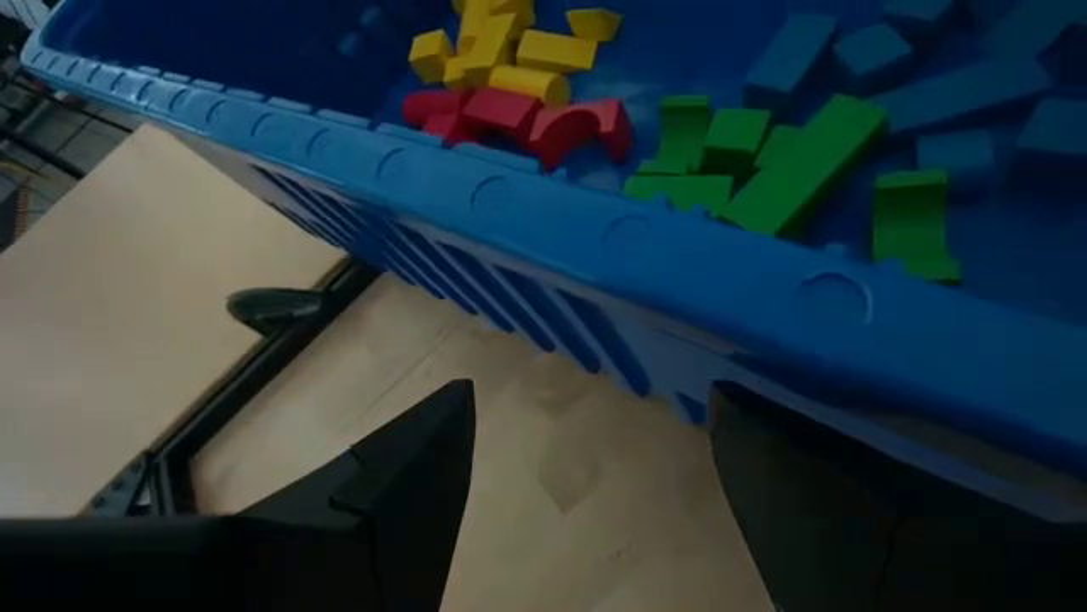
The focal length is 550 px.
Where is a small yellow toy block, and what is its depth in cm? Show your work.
Position in the image: (602, 28)
Edge pixels: (569, 25), (619, 25)
Size in pixels = 619 − 569 = 50 px
Actual size ≈ 3.9 cm
Depth = focal length × actual size / size in pixels = 550 × 3.9 / 50 = 42.9 cm
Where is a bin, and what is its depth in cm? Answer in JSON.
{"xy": [676, 300], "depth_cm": 8.9}
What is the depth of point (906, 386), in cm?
7.1
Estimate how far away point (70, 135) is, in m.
3.440
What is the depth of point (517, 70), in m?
0.415
